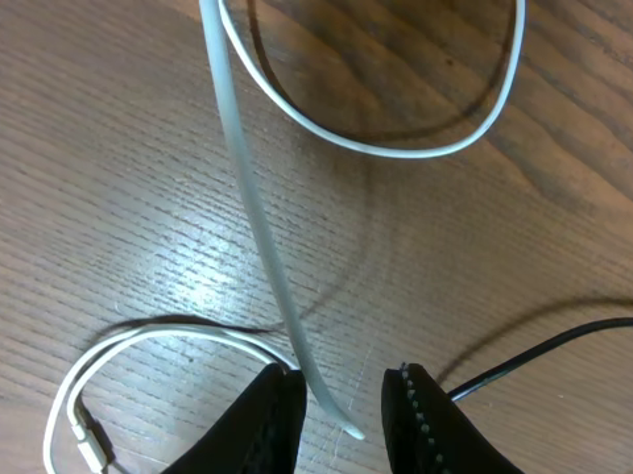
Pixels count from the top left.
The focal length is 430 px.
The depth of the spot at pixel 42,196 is 17.2 centimeters.
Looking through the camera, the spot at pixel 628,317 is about 19.1 centimeters away.
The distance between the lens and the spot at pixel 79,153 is 16.7 centimeters.
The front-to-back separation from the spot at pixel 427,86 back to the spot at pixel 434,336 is 3.2 centimeters.
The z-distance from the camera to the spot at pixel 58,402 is 18.4 centimeters.
